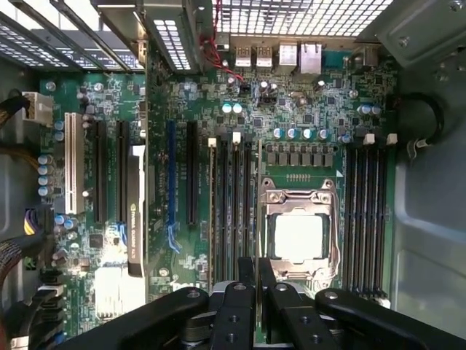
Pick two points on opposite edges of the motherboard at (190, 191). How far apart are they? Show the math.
Actual span ≈ 31.5 cm
Edge pixels: (40, 195), (392, 187)
Span in pixels = √((392 - 40)² + (195 - 187)²) = 352 px
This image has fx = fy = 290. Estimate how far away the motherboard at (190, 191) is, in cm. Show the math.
Depth = focal length · actual span / span in pixels = 290 · 31.5 / 352 = 26.0 cm
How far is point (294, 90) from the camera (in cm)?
25.8
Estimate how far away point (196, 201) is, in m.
0.256
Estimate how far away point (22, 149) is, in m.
0.233
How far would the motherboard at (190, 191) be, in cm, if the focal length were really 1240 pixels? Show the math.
Depth = focal length · actual span / span in pixels = 1240 · 31.5 / 352 = 111.0 cm
